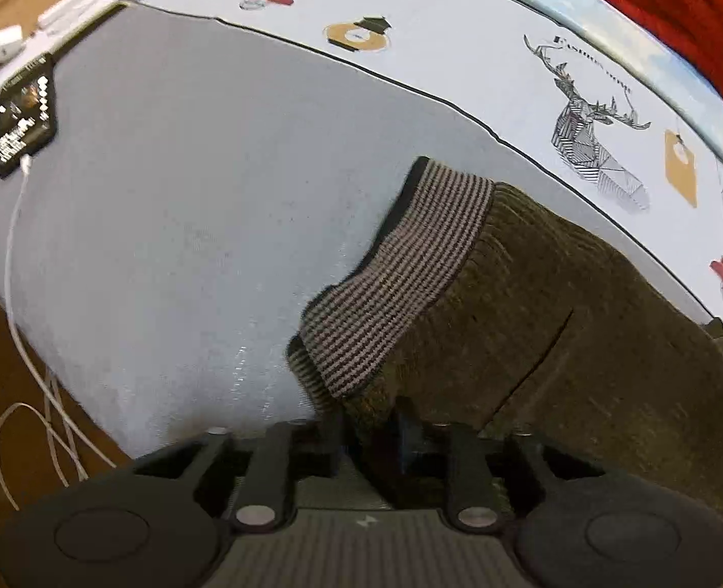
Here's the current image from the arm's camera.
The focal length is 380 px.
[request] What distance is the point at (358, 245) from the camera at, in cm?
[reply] 23.3 cm.
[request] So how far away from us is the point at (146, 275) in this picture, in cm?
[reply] 21.4 cm.
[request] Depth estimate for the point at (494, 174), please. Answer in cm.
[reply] 26.5 cm.
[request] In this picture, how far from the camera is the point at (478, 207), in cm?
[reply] 16.9 cm.
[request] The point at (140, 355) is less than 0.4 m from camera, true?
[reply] Yes.
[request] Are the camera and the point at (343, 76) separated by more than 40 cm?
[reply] No.
